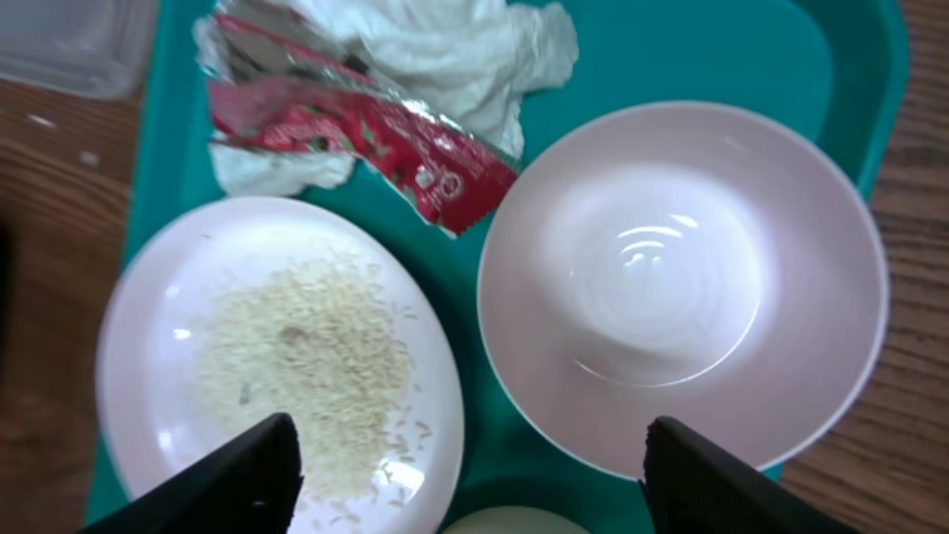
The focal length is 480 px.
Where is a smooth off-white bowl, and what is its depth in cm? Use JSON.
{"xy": [684, 289], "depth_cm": 18.5}
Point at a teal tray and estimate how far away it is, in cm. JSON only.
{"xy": [802, 60], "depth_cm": 17.6}
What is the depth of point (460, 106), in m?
0.17
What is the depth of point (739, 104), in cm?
18.3
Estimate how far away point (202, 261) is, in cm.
22.4
